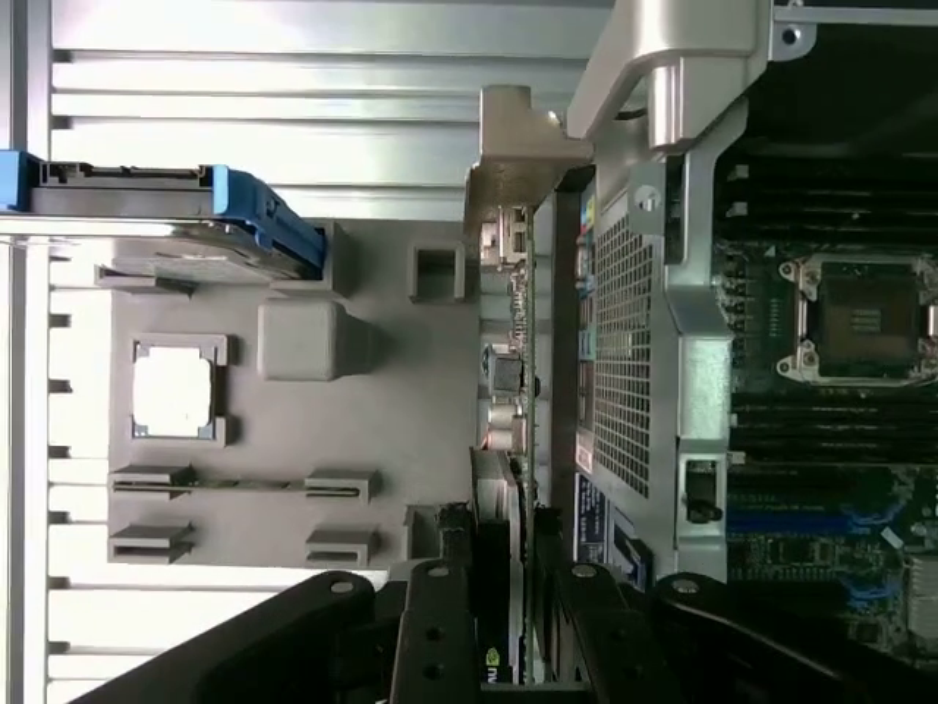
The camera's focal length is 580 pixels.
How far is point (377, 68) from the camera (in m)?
0.345
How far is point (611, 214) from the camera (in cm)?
26.4
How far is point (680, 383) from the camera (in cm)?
17.9
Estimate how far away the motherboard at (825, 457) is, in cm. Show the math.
True span: about 26.5 cm
Opposite edges: (825, 159), (825, 619)
Apparent span = 619 - 159 = 460 px
Depth = focal length * true span / apparent span = 580 * 26.5 / 460 = 33.4 cm
